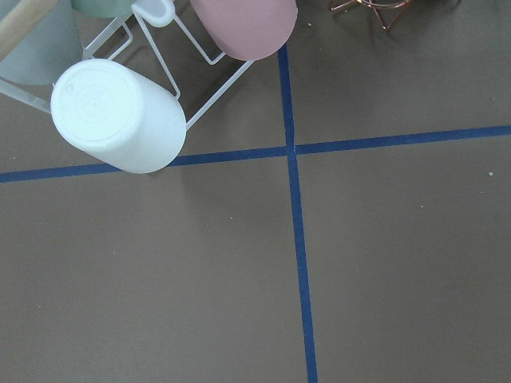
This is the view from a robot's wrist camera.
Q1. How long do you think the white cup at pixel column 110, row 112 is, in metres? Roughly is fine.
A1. Looks like 0.10 m.

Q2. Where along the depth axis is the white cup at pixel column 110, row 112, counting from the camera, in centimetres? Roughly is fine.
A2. I'd estimate 22 cm.

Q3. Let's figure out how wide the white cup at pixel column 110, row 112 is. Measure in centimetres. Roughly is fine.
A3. Just about 6 cm.

